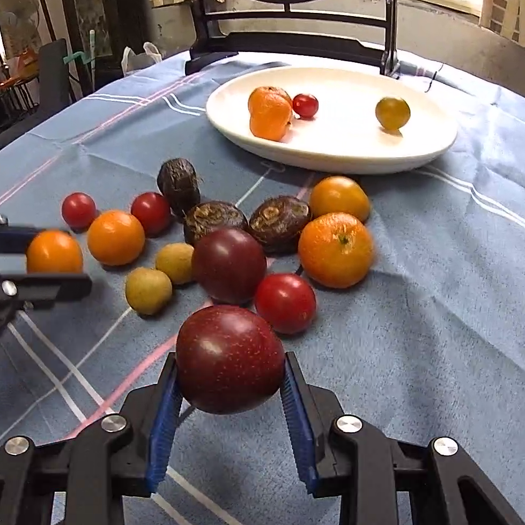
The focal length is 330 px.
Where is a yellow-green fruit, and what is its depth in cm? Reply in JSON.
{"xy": [148, 289], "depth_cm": 17.6}
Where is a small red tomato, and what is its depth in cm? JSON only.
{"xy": [285, 301], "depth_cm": 15.7}
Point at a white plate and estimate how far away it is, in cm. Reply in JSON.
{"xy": [345, 139], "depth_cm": 27.9}
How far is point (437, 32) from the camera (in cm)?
68.4
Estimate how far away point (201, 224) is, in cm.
20.5
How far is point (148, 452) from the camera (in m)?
0.068
